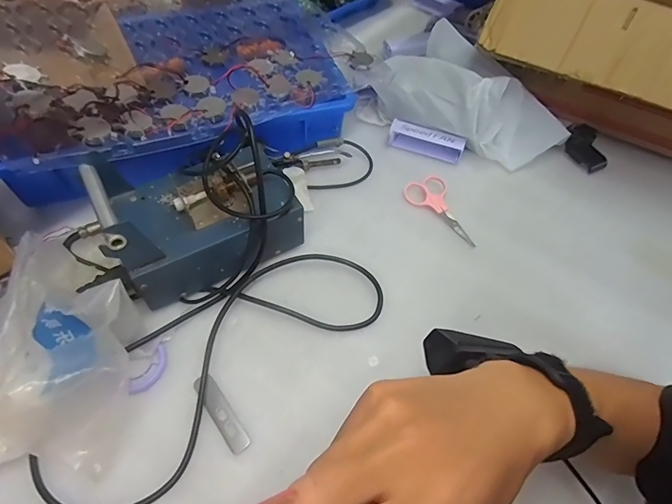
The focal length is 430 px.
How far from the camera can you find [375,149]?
0.59 m

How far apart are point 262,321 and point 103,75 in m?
0.34

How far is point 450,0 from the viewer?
2.630ft

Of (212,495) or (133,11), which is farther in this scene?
(133,11)

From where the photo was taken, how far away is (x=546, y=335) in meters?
0.46

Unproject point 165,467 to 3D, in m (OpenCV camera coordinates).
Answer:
(-0.144, 0.182, 0.360)

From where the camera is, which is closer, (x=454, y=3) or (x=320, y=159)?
(x=320, y=159)

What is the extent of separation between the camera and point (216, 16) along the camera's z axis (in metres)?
0.60

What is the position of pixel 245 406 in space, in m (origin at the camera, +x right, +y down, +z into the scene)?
(-0.083, 0.140, 0.390)

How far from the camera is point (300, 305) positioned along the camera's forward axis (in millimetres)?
449

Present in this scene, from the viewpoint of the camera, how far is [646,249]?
52.7cm

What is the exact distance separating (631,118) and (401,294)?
42.9 centimetres

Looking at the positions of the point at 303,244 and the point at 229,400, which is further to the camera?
the point at 303,244

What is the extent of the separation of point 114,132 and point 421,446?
41.8cm

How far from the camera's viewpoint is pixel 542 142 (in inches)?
23.29

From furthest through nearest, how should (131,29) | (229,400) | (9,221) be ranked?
(131,29)
(9,221)
(229,400)

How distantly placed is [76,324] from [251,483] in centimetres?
20.0

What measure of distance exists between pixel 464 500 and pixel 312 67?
20.08 inches

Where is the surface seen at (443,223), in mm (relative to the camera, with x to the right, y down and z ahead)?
(130, -35, 527)

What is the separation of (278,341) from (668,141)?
59.3 centimetres

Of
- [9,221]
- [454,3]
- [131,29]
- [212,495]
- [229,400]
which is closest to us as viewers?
[212,495]

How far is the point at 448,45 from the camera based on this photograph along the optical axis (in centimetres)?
61.7

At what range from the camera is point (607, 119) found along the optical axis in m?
0.62
